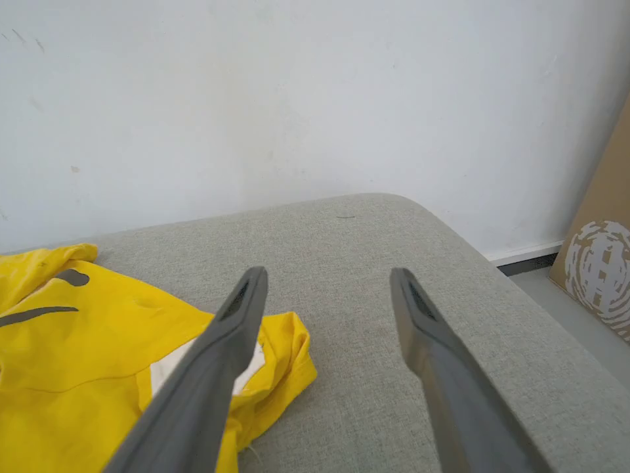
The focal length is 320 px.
<question>Any idea how far the garment at (43, 349) is from the white wall at (241, 98)? Answer in centimetres. Reply in plain English.</question>
<answer>It's about 36.2cm.</answer>
<question>Does the white wall at (241, 98) or the garment at (43, 349) sit farther from the camera? Reply in plain English.</question>
<answer>I'd go with the white wall.</answer>
<question>How far does the spot at (475, 138) sit from the spot at (626, 18)? Answer in centimetres. Reply in plain English.</question>
<answer>roughly 31.0cm</answer>
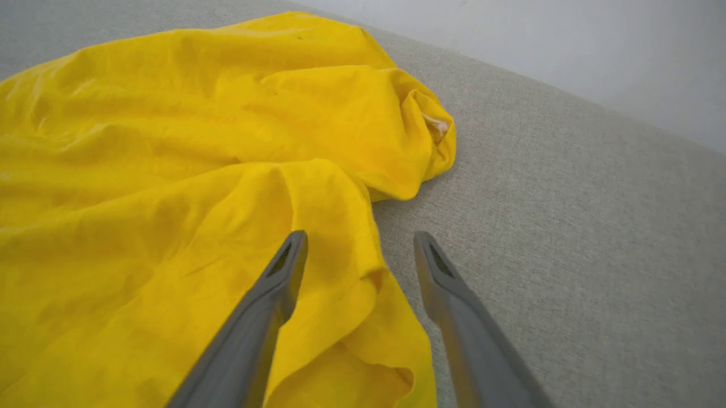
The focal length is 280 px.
<question>Any idea how far the spot at (608, 389) is from the spot at (44, 186)? Answer in centimetres. Reply in plain English.</question>
<answer>It's about 30.6cm.</answer>
<question>Does the spot at (292, 254) or the spot at (505, 302) sit farther from the camera? Reply in plain English.</question>
<answer>I'd go with the spot at (505, 302).</answer>
<question>How far does the spot at (505, 302) sit from the spot at (531, 45)? Answer in centimetres. Reply in plain English.</question>
<answer>roughly 35.4cm</answer>
